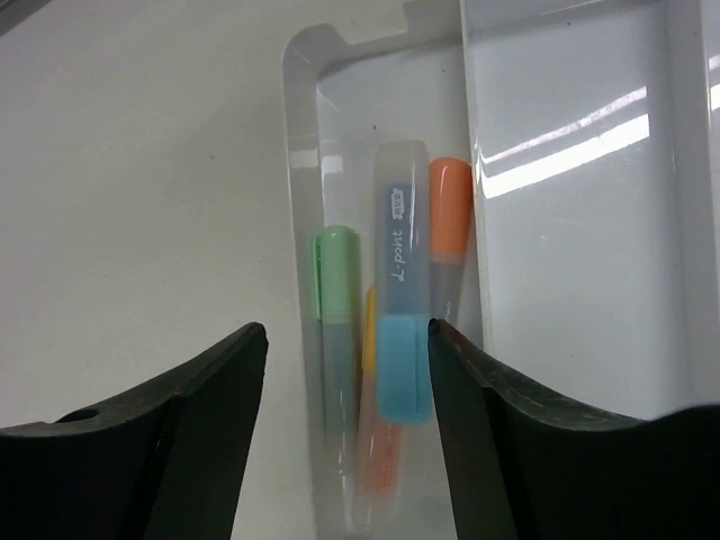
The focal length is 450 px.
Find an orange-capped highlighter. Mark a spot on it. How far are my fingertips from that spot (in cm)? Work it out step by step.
Where the fingertips would meet: at (346, 330), depth ~ 14.9 cm
Orange-capped highlighter: at (451, 174), depth ~ 19.0 cm
Ahead = object depth - fingertip depth = 19.0 - 14.9 = 4.1 cm
Right of the fingertips ~ 4.3 cm
Down from the fingertips ~ -6.1 cm
Straight-line distance = sqrt(ahead**2 + right**2 + down**2) = sqrt(4.1**2 + 4.3**2 + (-6.1)**2) = 8.5 cm
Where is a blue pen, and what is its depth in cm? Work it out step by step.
Position in the image: (401, 162)
Edges: (400, 142), (404, 422)
Size in pixels = sqrt((404 - 400)**2 + (422 - 142)**2) = 280 px
Real size ~ 12.7 cm
Distance from the camera = focal length * real size / size in pixels = 450 * 12.7 / 280 = 20.4 cm
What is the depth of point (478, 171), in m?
0.203
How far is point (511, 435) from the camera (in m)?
0.066
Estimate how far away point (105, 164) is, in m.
0.277
